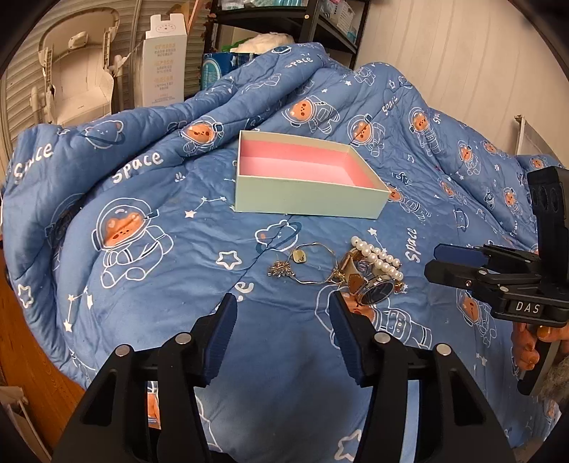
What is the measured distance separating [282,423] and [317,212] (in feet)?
0.753

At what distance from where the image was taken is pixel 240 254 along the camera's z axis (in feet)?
0.669

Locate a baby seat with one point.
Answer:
[78, 71]

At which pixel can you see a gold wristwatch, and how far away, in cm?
(377, 290), 18.5 cm

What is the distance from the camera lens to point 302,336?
156 millimetres

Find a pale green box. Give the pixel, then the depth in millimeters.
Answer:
[306, 195], 248 millimeters

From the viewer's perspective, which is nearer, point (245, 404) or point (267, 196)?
point (245, 404)

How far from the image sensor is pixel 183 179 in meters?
0.265

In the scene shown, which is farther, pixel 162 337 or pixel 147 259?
pixel 147 259

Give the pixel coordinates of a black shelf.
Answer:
(313,21)

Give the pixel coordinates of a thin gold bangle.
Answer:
[317, 264]

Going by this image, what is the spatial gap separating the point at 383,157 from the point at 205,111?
1.284 feet

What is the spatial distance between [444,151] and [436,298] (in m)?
0.470

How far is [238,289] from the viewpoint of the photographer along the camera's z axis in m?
0.177

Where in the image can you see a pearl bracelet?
(379,254)

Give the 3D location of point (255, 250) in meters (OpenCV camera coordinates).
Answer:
(-0.028, 0.010, 0.213)

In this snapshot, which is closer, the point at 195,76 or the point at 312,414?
the point at 312,414

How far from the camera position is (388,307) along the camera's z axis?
192 mm

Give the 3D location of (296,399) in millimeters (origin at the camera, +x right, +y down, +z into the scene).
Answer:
(8, 107, 118)

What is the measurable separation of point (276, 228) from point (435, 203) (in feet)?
1.232

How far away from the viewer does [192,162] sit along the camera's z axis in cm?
30.0

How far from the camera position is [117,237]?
170mm

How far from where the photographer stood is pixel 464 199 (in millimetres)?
459
